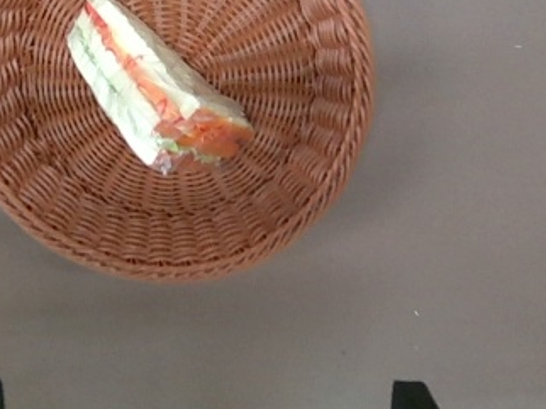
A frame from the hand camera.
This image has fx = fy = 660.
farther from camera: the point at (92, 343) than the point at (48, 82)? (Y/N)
Y
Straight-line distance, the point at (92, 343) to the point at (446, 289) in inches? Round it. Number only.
12
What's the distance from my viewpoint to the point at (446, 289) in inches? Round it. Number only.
22
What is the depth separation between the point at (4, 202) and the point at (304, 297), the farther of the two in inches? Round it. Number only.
4
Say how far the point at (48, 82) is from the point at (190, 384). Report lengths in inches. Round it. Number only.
12
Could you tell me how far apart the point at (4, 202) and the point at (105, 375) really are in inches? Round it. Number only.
8
